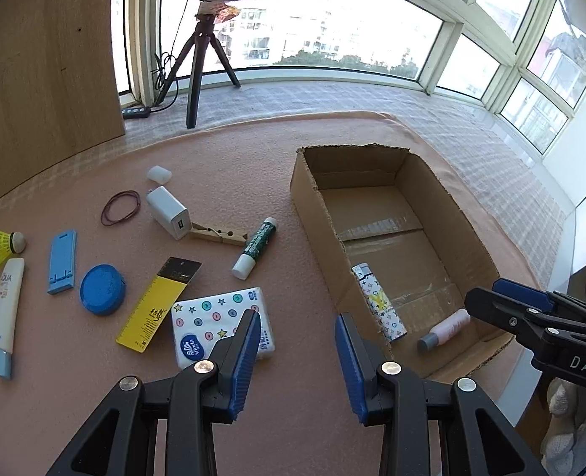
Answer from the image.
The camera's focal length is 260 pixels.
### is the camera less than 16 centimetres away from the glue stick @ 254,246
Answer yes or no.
no

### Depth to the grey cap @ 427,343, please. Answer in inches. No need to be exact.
8 inches

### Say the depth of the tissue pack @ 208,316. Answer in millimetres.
183 millimetres

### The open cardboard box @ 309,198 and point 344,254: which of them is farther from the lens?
the open cardboard box @ 309,198

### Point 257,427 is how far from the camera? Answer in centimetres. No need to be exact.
16 centimetres

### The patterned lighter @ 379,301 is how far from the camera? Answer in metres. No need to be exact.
0.22 metres

